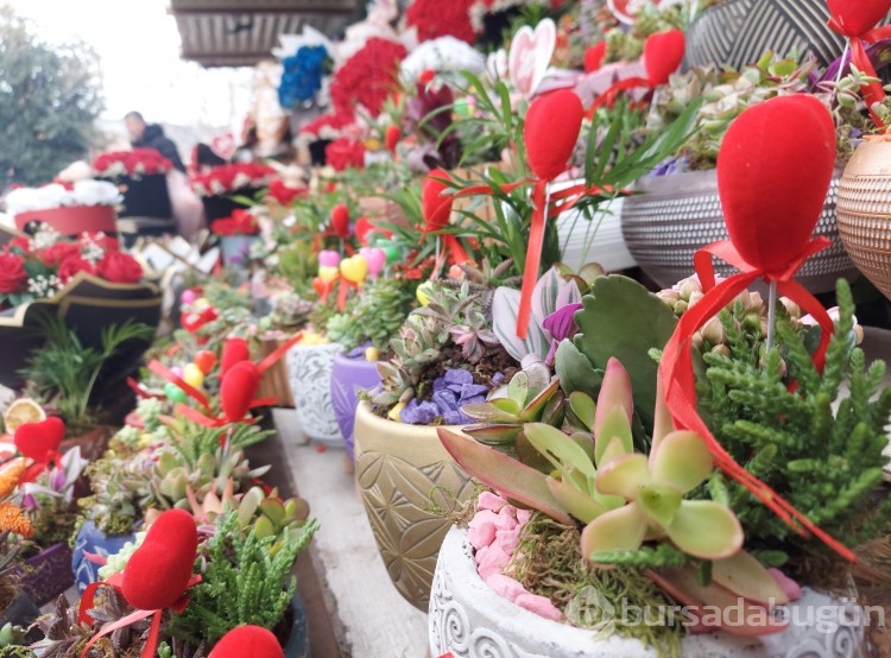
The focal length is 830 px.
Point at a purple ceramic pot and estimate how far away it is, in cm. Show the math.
Position in the image: (349, 387)
Opposite edges: (349, 457), (356, 349)
Apparent size = √((356 - 349)² + (457 - 349)²) = 108 px
True size ≈ 8.1 cm
Depth = focal length × true size / apparent size = 830 × 8.1 / 108 = 62.2 cm
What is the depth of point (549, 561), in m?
0.319
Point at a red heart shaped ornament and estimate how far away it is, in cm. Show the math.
Position in the image: (775, 177)
Opposite edges: (758, 267), (791, 96)
Apparent size = √((791 - 758)² + (267 - 96)²) = 174 px
True size ≈ 5.6 cm
Depth = focal length × true size / apparent size = 830 × 5.6 / 174 = 26.7 cm
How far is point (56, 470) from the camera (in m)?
0.658
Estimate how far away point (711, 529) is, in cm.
26.4
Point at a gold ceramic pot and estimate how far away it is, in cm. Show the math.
Position in the image: (406, 497)
Opposite edges: (392, 421), (425, 611)
Apparent size = √((425 - 392)² + (611 - 421)²) = 193 px
True size ≈ 10.4 cm
Depth = focal length × true size / apparent size = 830 × 10.4 / 193 = 44.7 cm
